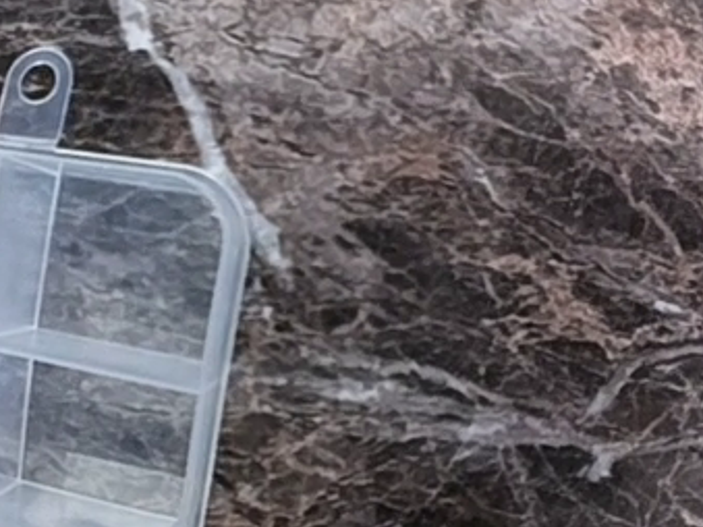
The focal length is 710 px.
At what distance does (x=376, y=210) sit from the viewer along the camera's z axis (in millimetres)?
101

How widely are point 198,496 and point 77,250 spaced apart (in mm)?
41

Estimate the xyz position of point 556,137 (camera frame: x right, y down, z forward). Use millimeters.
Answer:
(30, -19, 101)

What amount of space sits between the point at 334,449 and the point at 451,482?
0.018m

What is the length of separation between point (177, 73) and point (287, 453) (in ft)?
0.192

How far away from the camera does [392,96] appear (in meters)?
0.101

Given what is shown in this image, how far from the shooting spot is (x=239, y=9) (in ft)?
0.333

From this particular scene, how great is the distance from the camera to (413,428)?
101 mm

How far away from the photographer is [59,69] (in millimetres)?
101

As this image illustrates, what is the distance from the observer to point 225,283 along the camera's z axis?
3.98 inches

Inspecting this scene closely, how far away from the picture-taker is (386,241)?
10.1 centimetres

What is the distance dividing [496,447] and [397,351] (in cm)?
2.1

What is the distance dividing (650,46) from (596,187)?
0.082ft

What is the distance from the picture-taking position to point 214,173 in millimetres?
101

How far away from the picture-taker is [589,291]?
0.101m

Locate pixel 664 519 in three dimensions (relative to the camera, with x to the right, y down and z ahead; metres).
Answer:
(0.051, 0.039, 0.101)

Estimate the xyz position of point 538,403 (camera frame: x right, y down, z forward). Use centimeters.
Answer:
(2.8, 2.0, 10.1)

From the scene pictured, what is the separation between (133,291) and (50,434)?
0.026 metres
